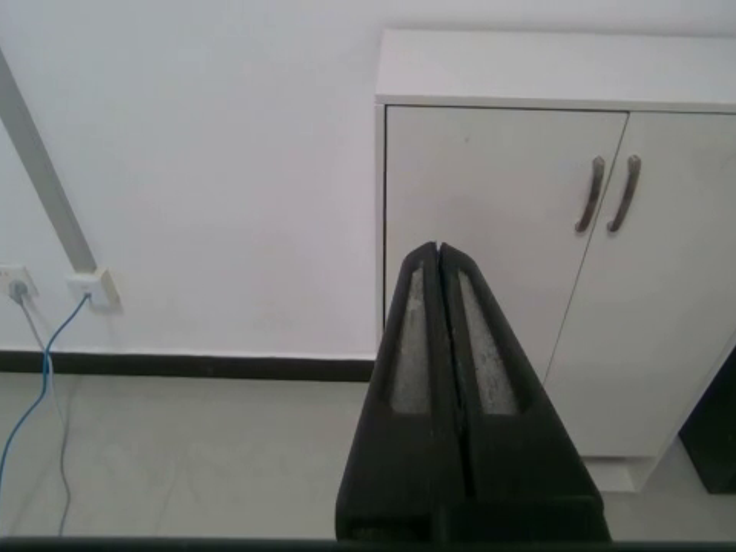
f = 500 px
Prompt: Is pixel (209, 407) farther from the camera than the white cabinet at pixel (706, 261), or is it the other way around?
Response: pixel (209, 407)

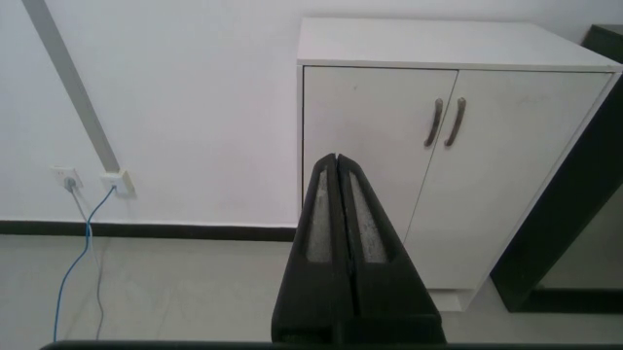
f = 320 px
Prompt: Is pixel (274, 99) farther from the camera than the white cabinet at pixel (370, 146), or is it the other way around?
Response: pixel (274, 99)

